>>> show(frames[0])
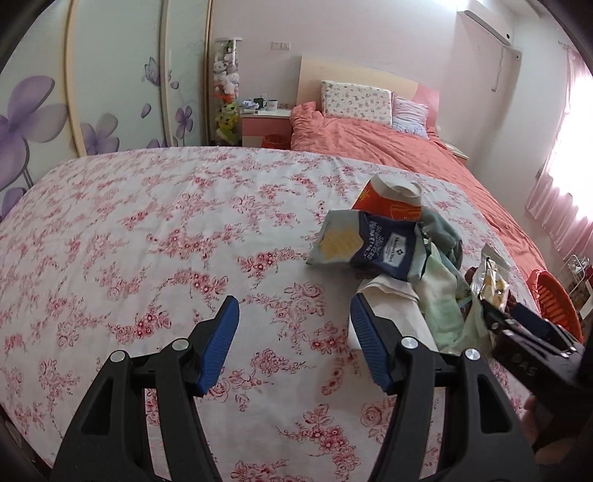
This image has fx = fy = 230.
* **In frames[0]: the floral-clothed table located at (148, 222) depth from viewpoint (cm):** 24.6
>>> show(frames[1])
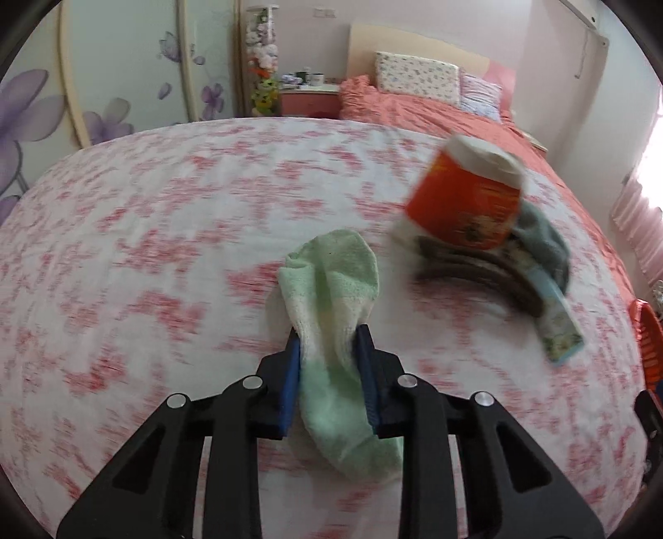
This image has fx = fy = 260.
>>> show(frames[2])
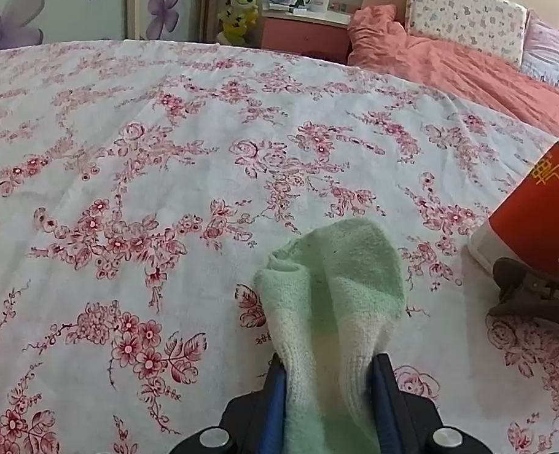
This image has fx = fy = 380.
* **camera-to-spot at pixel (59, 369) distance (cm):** 11.6
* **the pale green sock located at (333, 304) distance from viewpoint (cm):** 12.9
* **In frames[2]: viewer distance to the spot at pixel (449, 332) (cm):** 14.4
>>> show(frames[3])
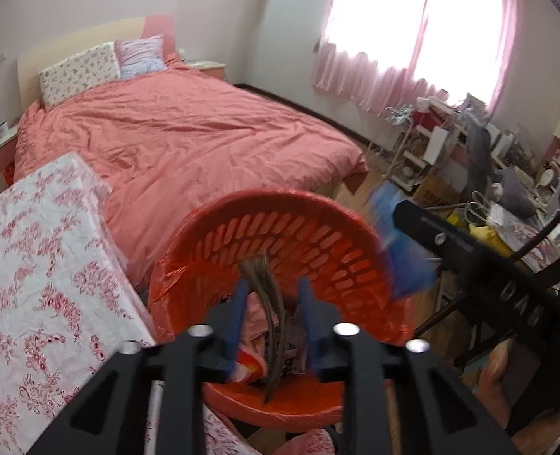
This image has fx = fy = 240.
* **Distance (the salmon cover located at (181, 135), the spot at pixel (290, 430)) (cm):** 97.9
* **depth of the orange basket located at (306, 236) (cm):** 35.6
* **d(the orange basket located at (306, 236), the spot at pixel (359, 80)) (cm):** 222.6
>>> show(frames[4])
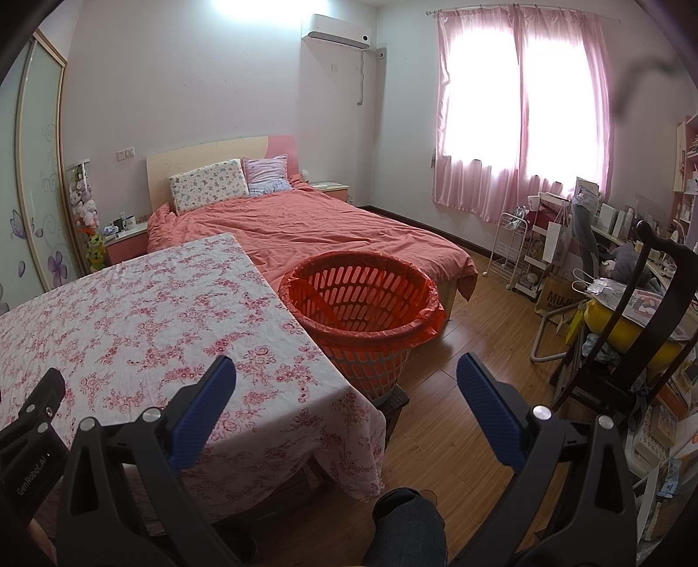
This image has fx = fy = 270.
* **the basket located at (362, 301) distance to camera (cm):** 63.9
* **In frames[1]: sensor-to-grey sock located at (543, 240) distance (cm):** 14.2
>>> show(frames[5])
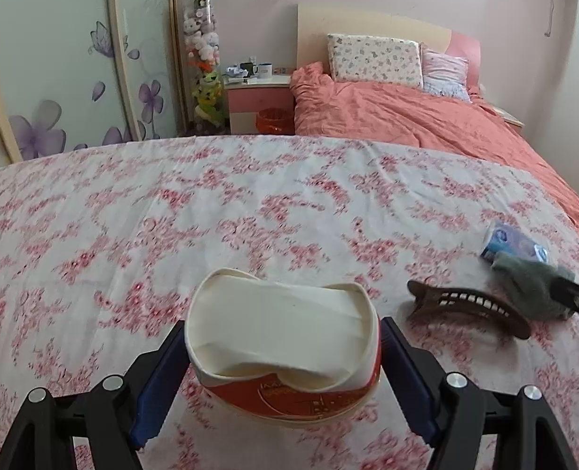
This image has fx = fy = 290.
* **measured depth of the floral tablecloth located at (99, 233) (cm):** 23.6
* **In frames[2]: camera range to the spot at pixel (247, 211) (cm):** 18.5
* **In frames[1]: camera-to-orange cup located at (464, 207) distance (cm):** 13.3
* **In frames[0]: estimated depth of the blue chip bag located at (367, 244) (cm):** 17.5
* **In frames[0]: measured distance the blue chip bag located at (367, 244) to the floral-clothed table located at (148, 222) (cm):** 25.4
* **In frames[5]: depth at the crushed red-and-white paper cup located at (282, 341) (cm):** 6.8
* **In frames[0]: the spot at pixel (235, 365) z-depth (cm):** 14.9
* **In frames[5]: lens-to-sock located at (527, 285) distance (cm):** 17.3
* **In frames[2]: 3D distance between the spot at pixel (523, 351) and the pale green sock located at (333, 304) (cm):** 9.6
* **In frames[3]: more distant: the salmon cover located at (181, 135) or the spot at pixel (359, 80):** spot at pixel (359, 80)
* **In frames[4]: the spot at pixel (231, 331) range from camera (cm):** 34.7
